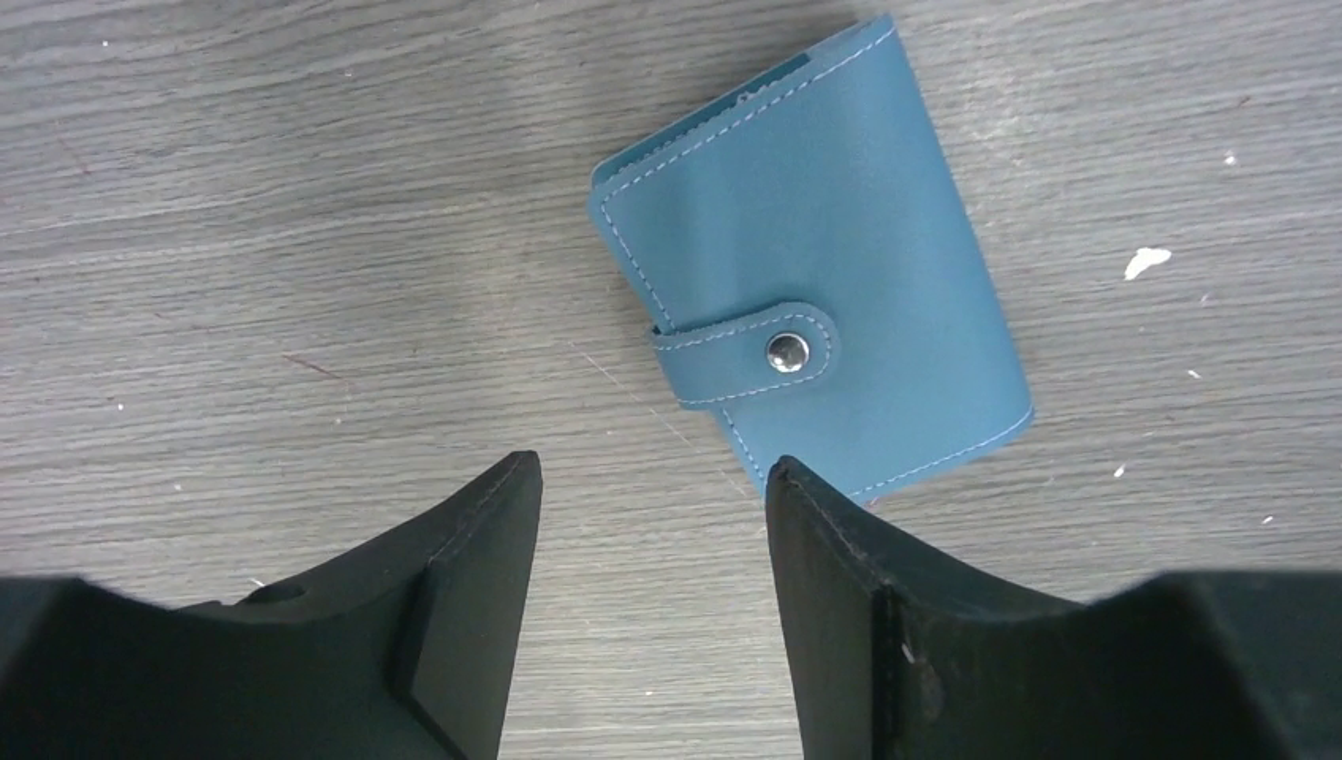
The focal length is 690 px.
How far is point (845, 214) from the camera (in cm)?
14.8
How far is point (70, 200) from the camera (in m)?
0.178
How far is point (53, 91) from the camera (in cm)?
16.6
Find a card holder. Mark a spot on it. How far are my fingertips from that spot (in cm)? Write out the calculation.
Where the fingertips would meet: at (648, 471), depth ≈ 14.9 cm
Card holder: at (780, 217), depth ≈ 14.9 cm
Ahead = object depth - fingertip depth = 14.9 - 14.9 = 0.0 cm
Right of the fingertips ≈ 2.9 cm
Down from the fingertips ≈ -5.5 cm
Straight-line distance = √(ahead² + right² + down²) = √(0.0² + 2.9² + (-5.5)²) = 6.2 cm
